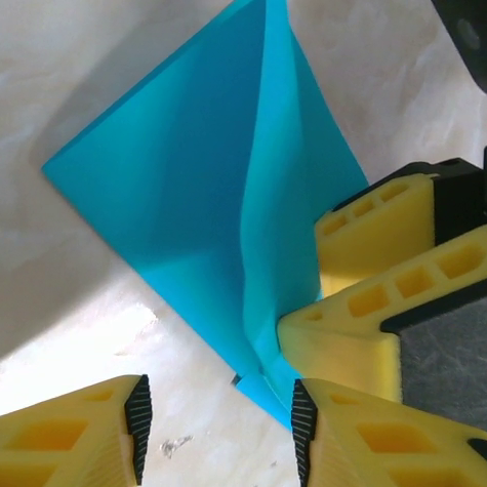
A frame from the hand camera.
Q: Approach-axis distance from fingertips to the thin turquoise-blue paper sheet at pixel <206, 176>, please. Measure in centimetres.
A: 5.0
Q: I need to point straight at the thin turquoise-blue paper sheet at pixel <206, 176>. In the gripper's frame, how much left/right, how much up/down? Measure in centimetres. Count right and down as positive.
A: [-0.5, -3.8]
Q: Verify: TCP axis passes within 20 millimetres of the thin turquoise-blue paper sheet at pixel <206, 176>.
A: No
